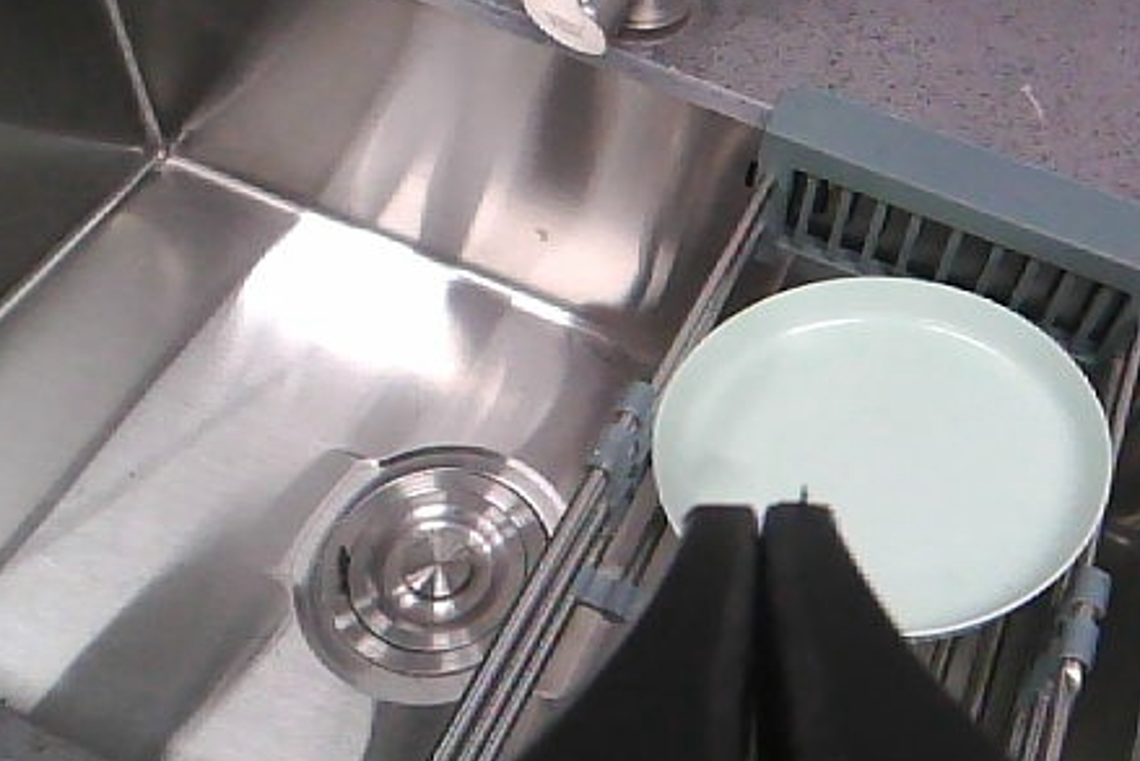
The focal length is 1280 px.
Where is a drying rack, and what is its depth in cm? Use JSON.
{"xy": [860, 193], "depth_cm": 57.0}
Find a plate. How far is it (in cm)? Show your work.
Location: (902, 401)
Opposite edges: (693, 349), (1089, 534)
Apparent size = sqrt((1089 - 693)^2 + (534 - 349)^2) = 437 px
Actual size ≈ 17.5 cm
Depth = focal length * actual size / apparent size = 1280 * 17.5 / 437 = 51.3 cm
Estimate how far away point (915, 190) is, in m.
0.559
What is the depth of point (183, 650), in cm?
60.1
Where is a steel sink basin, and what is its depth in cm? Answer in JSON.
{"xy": [312, 263], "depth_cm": 73.8}
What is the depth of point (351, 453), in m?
0.671
